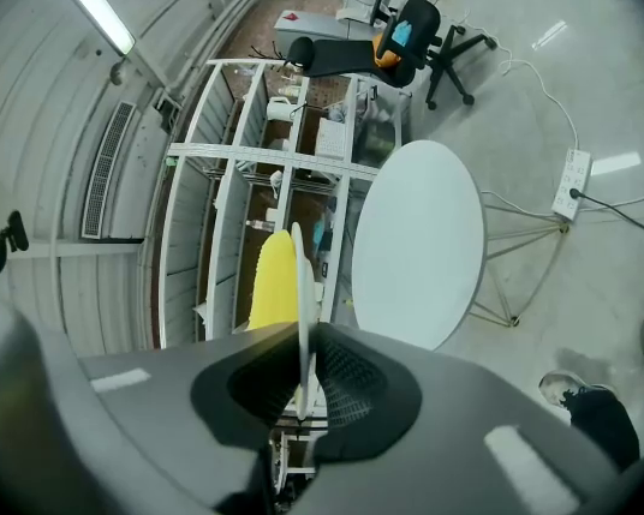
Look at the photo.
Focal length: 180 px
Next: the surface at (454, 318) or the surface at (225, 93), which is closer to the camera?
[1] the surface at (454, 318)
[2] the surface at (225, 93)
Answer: [1]
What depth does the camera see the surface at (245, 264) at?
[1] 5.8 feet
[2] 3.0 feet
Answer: [1]
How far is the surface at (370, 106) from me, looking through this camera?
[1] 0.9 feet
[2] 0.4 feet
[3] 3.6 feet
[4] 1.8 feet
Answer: [3]
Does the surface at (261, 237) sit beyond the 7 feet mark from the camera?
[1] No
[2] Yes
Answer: [1]
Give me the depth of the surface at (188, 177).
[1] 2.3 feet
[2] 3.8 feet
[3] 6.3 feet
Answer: [2]
